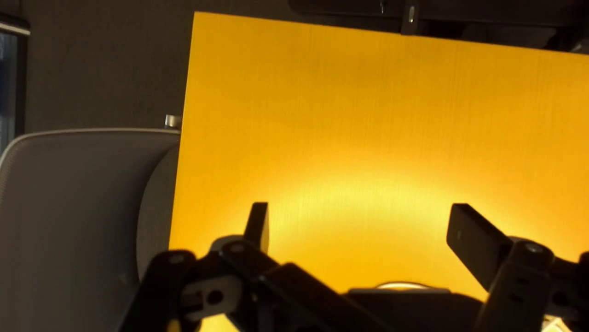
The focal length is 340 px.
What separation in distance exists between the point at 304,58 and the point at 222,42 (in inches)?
5.39

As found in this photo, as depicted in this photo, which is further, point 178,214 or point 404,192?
point 178,214

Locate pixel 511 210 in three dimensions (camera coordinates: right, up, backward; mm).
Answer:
(307, -60, -483)

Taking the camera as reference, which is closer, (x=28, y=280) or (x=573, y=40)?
(x=573, y=40)

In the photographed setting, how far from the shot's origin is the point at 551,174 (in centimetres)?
46.5

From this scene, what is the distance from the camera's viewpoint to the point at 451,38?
47.6cm

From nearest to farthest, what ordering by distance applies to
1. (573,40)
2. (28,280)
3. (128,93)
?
(573,40) < (28,280) < (128,93)

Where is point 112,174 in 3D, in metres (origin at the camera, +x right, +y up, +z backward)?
(-0.310, -0.011, -0.568)

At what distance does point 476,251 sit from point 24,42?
220.7cm

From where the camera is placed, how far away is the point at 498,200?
0.48 metres

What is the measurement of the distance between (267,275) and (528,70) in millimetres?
506

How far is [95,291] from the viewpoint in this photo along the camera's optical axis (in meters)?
0.68

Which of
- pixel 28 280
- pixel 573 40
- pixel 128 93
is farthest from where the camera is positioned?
pixel 128 93

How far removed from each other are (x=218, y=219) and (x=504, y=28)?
0.52 m

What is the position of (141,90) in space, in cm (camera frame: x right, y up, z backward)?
(-71.2, 35.8, -156.0)

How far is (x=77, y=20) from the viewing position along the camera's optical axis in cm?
159.8

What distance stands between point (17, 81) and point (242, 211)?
5.819ft

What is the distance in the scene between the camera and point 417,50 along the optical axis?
0.48 m

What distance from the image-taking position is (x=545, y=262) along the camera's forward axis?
10.7cm

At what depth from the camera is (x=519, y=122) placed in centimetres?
46.5

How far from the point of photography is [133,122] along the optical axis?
159.5cm

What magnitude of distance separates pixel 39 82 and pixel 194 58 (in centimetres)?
162.3
